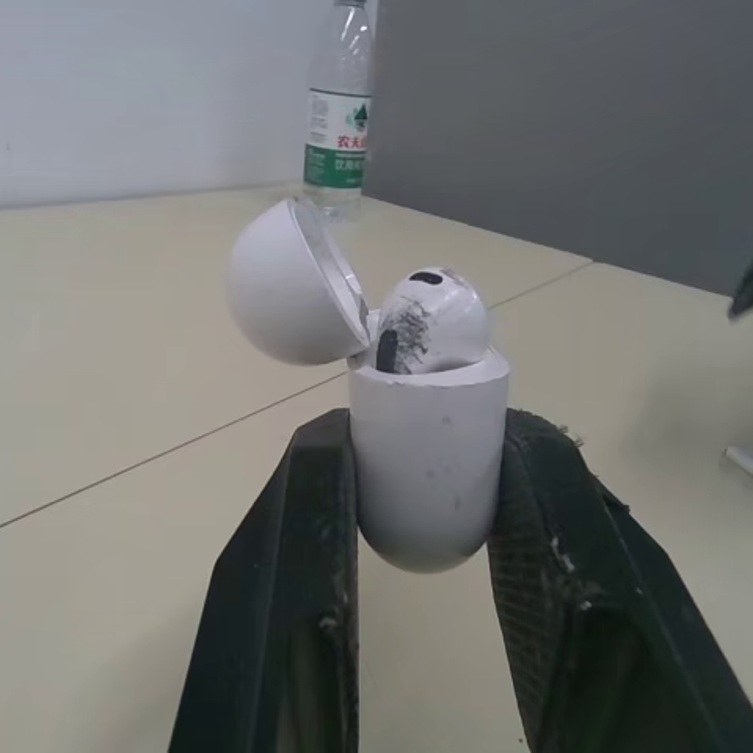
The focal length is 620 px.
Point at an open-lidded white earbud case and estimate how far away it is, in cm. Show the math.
Location: (427, 377)
Edges: (292, 199), (489, 531)
Apparent size = √((489 - 292)² + (531 - 199)²) = 386 px
Real size ≈ 4.8 cm
Depth = focal length · real size / apparent size = 620 · 4.8 / 386 = 7.7 cm
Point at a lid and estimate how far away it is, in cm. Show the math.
Location: (295, 298)
Edges: (256, 220), (327, 361)
Apparent size = √((327 - 256)² + (361 - 220)²) = 158 px
Real size ≈ 1.9 cm
Depth = focal length · real size / apparent size = 620 · 1.9 / 158 = 7.5 cm
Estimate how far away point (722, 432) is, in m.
0.34
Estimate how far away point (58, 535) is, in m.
0.21
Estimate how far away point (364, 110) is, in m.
0.66
